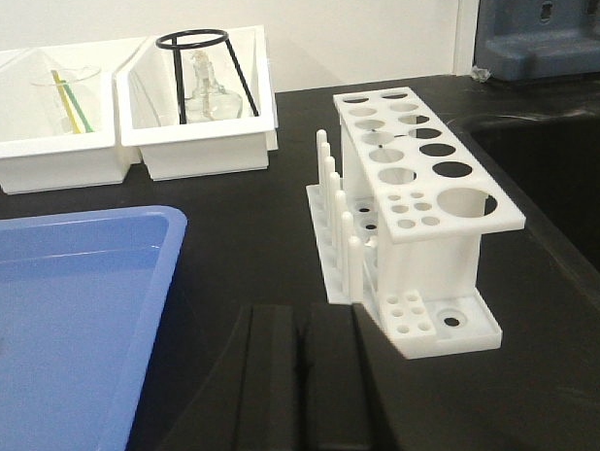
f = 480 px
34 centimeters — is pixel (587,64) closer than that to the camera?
No.
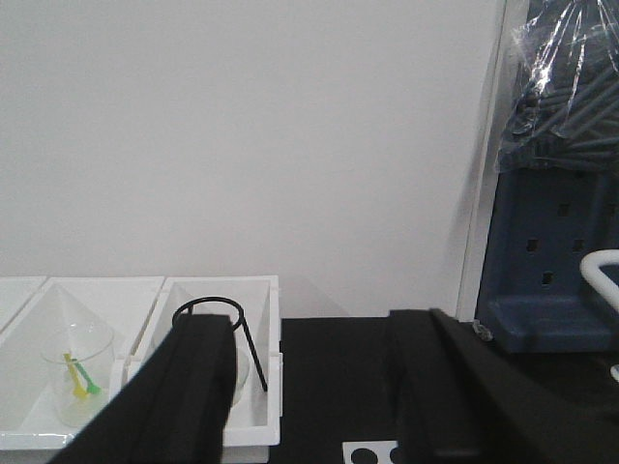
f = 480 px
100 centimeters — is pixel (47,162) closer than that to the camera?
Yes.
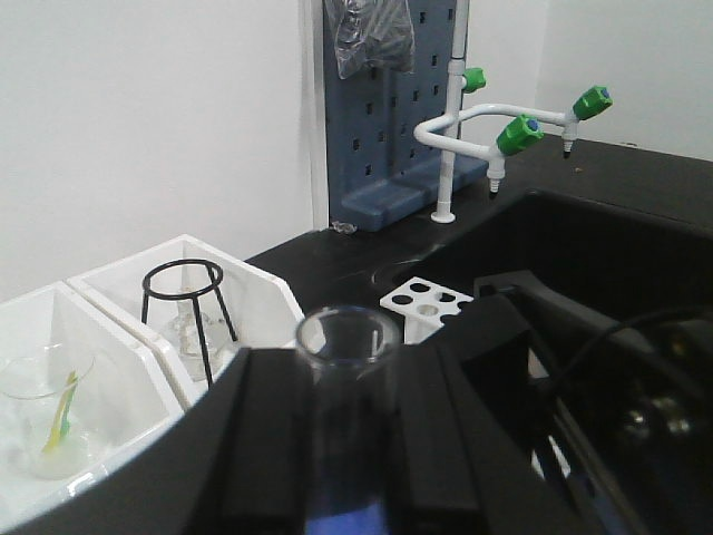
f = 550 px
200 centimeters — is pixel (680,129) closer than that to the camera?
Yes.
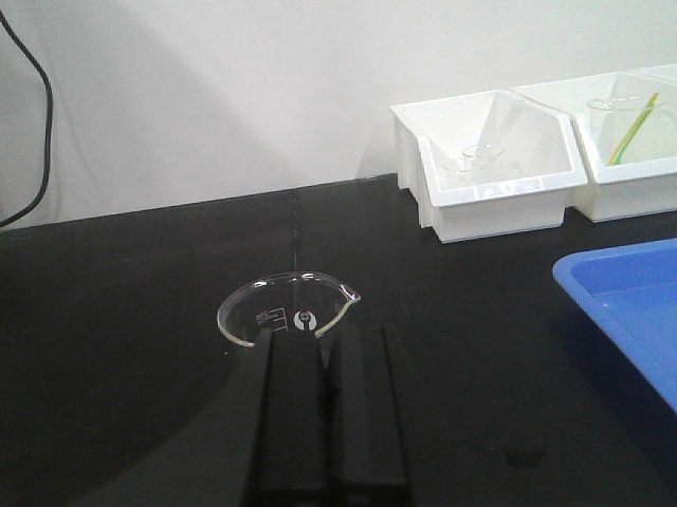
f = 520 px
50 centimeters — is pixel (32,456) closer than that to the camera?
Yes.
